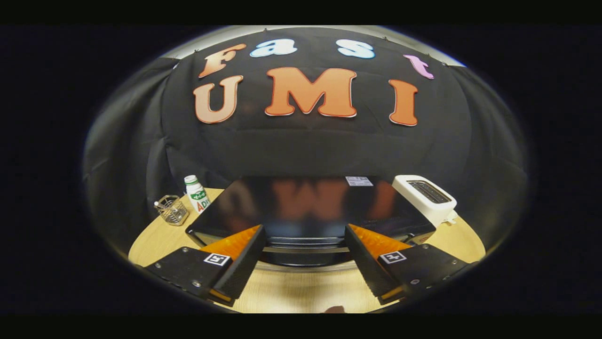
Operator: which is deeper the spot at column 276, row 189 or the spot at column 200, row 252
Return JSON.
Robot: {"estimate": "spot at column 276, row 189"}
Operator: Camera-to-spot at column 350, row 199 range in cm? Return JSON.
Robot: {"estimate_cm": 24.8}
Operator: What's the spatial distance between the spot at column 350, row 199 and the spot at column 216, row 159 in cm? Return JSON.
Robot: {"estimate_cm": 72.9}
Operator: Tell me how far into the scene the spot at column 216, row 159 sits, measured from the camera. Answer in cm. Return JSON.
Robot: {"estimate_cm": 70.5}
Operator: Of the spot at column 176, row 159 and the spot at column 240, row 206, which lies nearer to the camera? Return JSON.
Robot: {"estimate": "spot at column 240, row 206"}
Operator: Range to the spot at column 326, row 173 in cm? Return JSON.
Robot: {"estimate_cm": 69.9}
